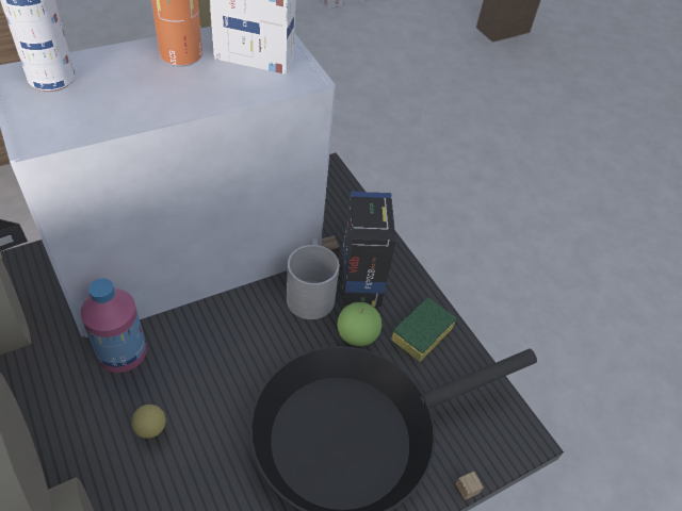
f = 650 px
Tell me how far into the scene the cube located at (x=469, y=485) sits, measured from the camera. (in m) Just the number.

0.83

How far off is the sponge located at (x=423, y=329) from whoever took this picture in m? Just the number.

0.97

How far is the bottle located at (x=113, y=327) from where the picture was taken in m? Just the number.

0.83

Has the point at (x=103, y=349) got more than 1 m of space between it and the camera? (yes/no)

no

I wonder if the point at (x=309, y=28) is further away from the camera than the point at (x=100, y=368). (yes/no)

yes

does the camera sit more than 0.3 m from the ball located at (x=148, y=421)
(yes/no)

yes

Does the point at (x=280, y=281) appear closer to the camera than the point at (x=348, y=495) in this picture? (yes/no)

no

